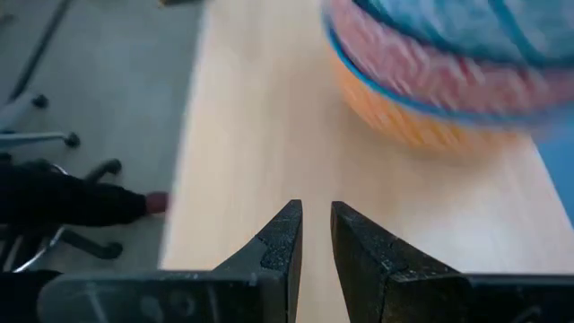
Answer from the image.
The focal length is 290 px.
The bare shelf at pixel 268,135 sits seventeen centimetres from the camera.
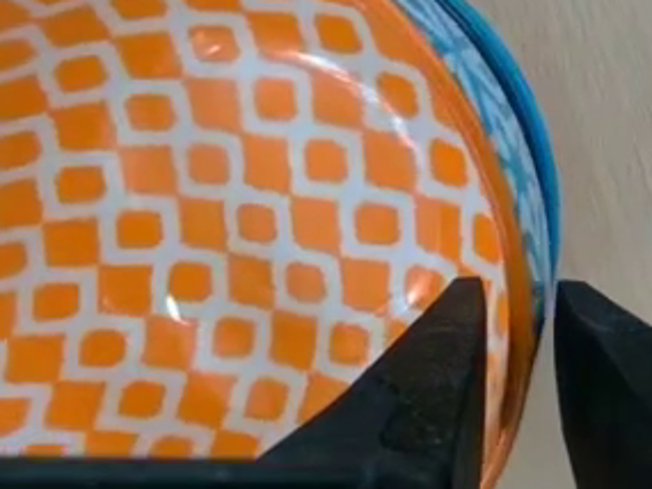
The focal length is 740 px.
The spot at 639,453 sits seven centimetres from the camera.
